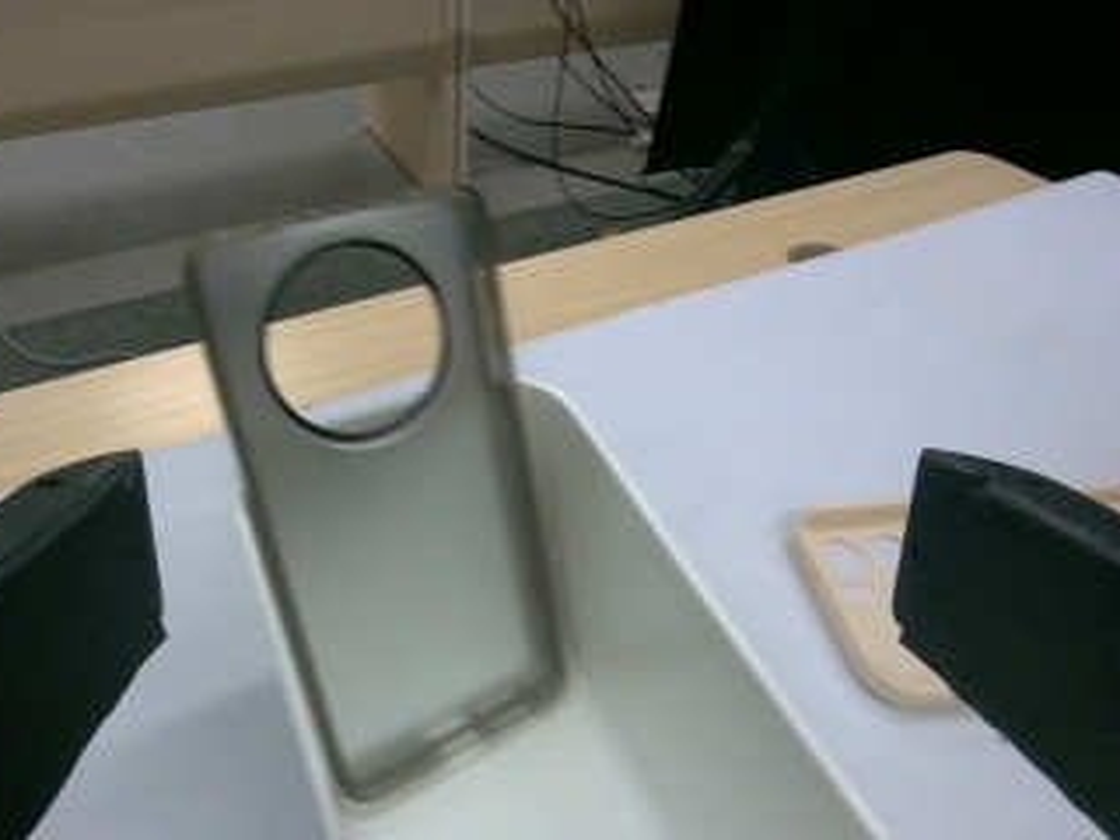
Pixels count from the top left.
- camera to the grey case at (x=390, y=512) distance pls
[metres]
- Its depth is about 0.21 metres.
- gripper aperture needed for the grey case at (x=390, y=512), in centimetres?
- I'd estimate 8 centimetres.
